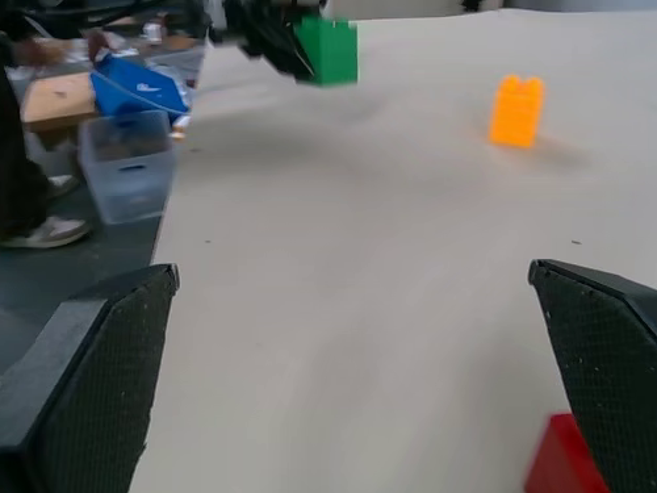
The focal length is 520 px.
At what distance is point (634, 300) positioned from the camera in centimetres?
7.4

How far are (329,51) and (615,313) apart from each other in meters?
0.310

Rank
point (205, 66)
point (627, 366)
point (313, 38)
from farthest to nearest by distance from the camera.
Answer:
point (205, 66)
point (313, 38)
point (627, 366)

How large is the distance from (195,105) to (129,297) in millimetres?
404

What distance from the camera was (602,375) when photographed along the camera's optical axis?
79 millimetres

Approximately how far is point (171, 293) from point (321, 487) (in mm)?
99

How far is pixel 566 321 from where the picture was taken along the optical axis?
9.1cm

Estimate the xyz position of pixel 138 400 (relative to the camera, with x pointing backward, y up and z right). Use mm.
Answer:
(-79, -23, -29)

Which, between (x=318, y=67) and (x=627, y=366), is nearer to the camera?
(x=627, y=366)

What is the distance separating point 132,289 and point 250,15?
12.35 inches

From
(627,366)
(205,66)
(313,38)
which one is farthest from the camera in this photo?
(205,66)

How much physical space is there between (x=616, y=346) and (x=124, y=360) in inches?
2.81

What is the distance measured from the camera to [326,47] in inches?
13.63

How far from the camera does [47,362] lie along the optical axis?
2.52 inches

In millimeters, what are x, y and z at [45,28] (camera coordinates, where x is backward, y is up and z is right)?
(-365, 155, -201)

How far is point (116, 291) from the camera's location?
3.20 inches

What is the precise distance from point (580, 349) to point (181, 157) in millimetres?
328

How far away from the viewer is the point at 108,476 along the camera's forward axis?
6.9 centimetres

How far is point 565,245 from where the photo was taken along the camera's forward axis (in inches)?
10.53

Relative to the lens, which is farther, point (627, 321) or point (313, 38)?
point (313, 38)

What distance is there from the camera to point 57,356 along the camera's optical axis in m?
0.064

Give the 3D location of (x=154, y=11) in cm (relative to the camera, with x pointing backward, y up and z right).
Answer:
(-36.6, 16.8, -12.4)
